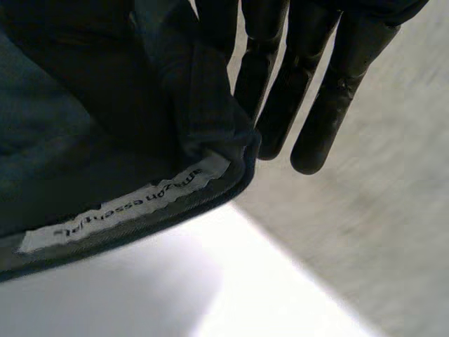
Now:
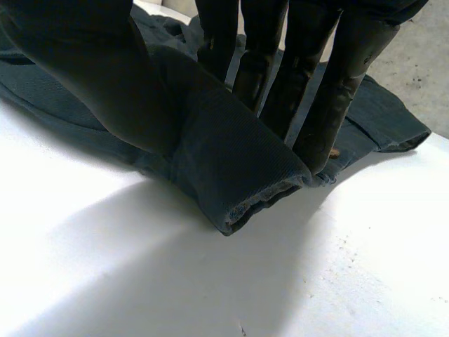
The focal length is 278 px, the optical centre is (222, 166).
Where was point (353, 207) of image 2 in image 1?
out of view
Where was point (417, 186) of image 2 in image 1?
out of view
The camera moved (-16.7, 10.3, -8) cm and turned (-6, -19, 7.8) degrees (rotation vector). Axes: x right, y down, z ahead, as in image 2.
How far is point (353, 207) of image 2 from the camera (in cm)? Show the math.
Same point in image 1: out of view, so can't triangulate
Estimated depth ≈ 18.6 cm
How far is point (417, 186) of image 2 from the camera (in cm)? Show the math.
Same point in image 1: out of view, so can't triangulate
Estimated depth ≈ 24.9 cm
